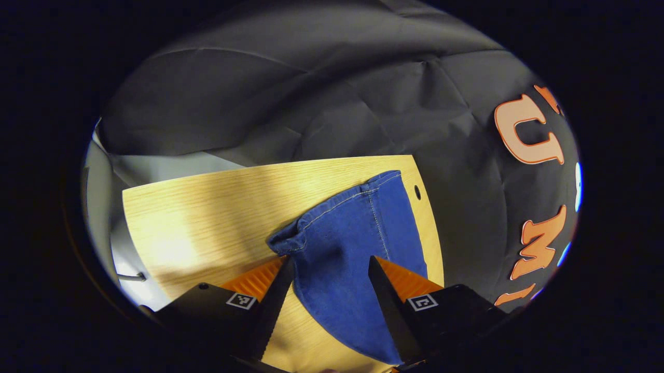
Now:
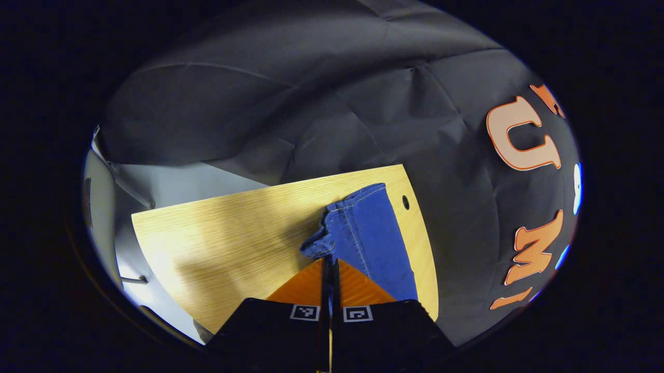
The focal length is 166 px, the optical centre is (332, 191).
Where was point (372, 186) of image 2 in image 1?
[389, 172]
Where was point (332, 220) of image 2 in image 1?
[355, 204]
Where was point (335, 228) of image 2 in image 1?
[358, 214]
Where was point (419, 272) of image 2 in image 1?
[430, 265]
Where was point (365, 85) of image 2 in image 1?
[377, 76]
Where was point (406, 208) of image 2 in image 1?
[418, 198]
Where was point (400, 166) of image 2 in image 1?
[410, 156]
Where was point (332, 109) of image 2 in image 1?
[342, 98]
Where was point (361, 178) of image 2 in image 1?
[379, 164]
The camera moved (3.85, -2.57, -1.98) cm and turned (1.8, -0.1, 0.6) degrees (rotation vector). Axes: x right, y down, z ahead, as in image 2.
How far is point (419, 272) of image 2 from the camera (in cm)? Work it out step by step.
Match in image 1: (430, 265)
Lens distortion: too large to triangulate
Depth ≈ 49.7 cm
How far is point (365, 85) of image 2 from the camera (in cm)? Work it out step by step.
Match in image 1: (377, 76)
Lens distortion: too large to triangulate
Depth ≈ 49.2 cm
